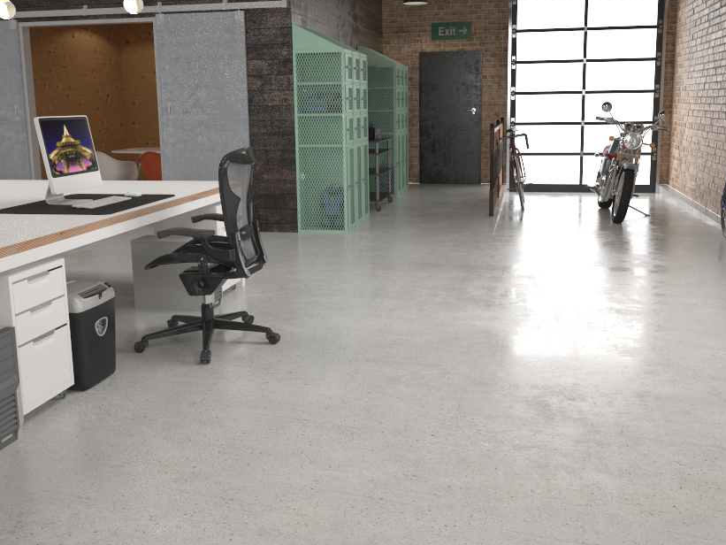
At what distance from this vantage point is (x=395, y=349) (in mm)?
4226

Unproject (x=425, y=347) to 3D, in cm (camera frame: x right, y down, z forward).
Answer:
(34, 40, 426)

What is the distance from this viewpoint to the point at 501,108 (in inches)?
483

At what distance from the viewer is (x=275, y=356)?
13.6 ft

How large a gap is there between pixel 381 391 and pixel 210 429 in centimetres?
82

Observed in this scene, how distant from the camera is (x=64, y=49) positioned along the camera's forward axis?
38.6 ft

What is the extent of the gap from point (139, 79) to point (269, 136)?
21.3 ft

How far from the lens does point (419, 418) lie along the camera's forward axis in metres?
3.32

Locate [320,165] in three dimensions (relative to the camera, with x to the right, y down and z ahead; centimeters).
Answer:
(-45, -113, 827)

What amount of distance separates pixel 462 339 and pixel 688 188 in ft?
23.9

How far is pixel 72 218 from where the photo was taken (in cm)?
386

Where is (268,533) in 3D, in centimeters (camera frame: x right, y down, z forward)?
(-29, 81, 246)

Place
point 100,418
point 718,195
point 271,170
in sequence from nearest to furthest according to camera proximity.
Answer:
point 100,418 → point 271,170 → point 718,195

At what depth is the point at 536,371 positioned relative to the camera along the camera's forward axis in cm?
386

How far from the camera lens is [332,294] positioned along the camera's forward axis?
5471 millimetres

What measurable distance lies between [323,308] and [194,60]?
13.0ft

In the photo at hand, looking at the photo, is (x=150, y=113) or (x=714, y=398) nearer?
(x=714, y=398)

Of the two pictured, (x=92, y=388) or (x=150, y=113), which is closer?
(x=92, y=388)

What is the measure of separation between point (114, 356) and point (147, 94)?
10.4 meters

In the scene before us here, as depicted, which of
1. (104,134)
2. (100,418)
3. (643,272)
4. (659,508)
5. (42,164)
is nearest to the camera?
(659,508)

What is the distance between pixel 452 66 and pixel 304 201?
16.7ft

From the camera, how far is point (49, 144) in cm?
418

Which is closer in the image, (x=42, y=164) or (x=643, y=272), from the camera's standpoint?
(x=643, y=272)
